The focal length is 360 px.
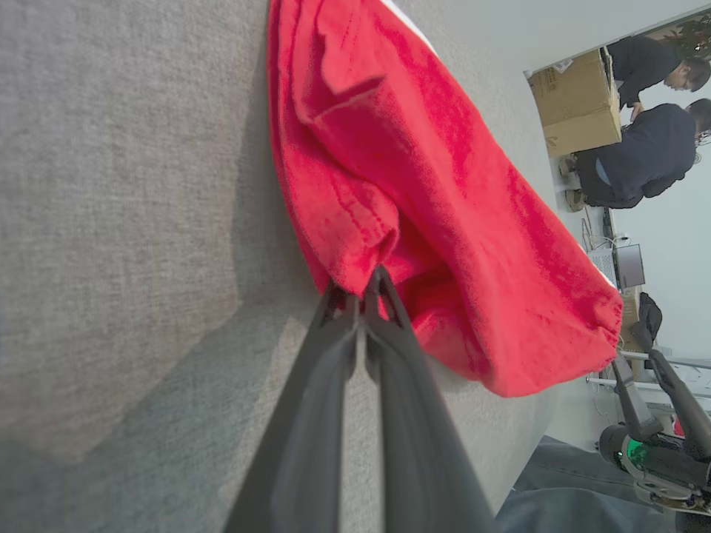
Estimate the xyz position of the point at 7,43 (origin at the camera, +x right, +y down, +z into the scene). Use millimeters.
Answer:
(-75, -48, 70)

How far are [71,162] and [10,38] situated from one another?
2.9 cm

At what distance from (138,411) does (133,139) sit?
67mm

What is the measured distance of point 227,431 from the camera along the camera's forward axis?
0.100 m

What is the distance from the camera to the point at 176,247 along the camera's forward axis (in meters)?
0.094

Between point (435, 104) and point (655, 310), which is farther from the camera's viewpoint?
point (655, 310)

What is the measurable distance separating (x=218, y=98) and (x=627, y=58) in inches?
119.79

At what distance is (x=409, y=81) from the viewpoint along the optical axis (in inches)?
7.00

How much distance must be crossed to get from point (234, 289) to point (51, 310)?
43 mm

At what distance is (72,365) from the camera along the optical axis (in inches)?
2.94

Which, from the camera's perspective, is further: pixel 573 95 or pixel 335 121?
pixel 573 95

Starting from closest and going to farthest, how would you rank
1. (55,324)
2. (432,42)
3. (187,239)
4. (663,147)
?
(55,324)
(187,239)
(432,42)
(663,147)

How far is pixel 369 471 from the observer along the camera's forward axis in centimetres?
14.7

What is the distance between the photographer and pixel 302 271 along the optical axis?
0.126 m

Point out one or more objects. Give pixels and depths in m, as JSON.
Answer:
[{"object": "cardboard box", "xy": [575, 101], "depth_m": 0.999}]

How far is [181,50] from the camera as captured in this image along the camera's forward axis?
10.0 cm

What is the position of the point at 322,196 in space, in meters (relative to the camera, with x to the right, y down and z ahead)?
(-0.011, -0.023, 0.117)

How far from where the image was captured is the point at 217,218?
103 millimetres
